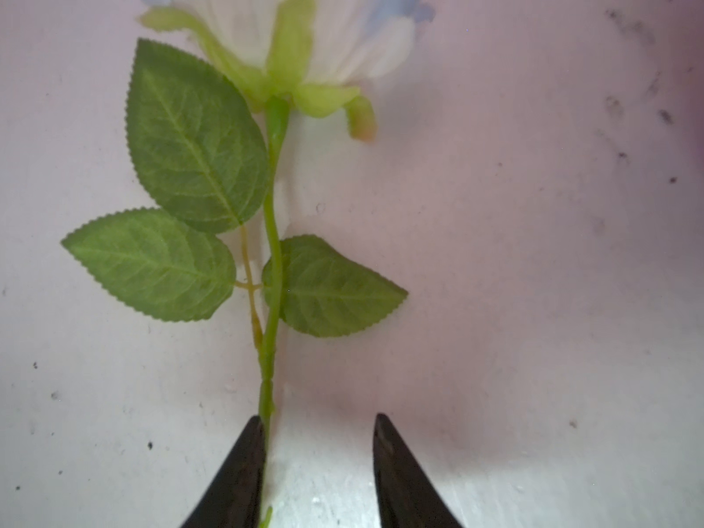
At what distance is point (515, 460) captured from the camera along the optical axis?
103mm

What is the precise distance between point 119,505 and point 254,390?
76mm

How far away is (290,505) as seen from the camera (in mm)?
106

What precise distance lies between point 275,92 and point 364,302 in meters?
0.070

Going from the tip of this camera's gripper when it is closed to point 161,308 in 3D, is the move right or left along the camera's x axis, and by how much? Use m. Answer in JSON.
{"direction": "left", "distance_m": 0.048}

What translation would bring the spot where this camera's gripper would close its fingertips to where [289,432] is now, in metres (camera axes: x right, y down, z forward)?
(-0.010, 0.008, 0.014)

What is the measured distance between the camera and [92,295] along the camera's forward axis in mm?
115

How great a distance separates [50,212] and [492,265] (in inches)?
7.34

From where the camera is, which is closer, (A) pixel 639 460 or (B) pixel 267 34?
(B) pixel 267 34

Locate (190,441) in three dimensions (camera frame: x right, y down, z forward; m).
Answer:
(-0.064, 0.066, 0.109)

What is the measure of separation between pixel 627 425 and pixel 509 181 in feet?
0.257

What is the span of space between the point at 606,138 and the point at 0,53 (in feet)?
0.870

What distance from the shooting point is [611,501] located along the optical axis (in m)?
0.101

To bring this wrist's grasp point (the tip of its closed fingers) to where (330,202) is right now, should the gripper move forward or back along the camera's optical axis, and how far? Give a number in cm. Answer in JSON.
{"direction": "forward", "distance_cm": 1.7}

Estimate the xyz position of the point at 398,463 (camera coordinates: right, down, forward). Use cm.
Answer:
(1.1, 4.5, 7.3)

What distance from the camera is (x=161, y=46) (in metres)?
0.078

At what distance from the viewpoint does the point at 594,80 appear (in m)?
0.108

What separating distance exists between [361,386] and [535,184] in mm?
87

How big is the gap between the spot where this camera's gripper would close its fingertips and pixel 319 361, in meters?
0.022

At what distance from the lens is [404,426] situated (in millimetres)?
105

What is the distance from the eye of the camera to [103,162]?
117mm

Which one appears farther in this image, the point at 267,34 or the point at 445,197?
the point at 445,197

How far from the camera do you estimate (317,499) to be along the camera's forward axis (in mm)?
106

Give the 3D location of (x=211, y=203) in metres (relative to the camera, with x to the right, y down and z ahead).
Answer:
(-0.045, -0.018, 0.089)
